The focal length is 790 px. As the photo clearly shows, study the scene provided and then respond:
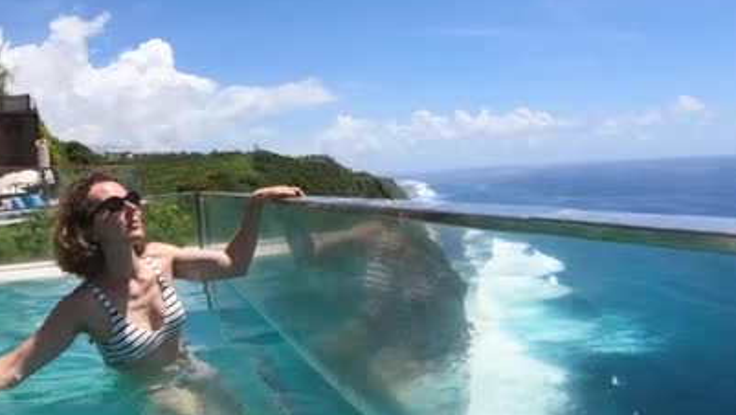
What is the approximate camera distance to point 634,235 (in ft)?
6.57

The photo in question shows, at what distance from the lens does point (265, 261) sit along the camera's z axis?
5.78 m

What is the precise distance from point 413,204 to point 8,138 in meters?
44.9

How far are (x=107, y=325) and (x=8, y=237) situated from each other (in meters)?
9.48

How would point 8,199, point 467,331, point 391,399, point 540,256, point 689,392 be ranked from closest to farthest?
point 689,392 < point 540,256 < point 467,331 < point 391,399 < point 8,199

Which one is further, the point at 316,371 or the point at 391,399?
the point at 316,371

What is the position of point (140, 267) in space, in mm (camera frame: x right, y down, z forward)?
(-1041, 273, 3595)

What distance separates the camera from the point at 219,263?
411 centimetres

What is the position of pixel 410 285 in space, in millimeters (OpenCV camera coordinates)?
(185, 343, 3483)

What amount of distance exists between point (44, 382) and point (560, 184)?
55906 millimetres

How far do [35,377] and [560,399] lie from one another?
3.74 meters

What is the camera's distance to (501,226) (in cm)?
263

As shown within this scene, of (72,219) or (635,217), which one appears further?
(72,219)

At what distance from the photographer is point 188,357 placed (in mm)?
3895

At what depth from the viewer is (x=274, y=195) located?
478 centimetres

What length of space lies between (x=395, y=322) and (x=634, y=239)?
1777mm

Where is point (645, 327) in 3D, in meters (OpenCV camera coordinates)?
(0.79, 0.34, 2.26)

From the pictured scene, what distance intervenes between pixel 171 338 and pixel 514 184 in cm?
6649

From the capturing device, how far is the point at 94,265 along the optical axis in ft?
11.3

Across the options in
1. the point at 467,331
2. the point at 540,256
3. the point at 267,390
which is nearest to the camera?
the point at 540,256

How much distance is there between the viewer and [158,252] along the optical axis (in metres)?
3.90

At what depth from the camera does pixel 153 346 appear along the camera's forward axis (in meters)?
3.52

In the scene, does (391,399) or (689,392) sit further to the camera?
(391,399)
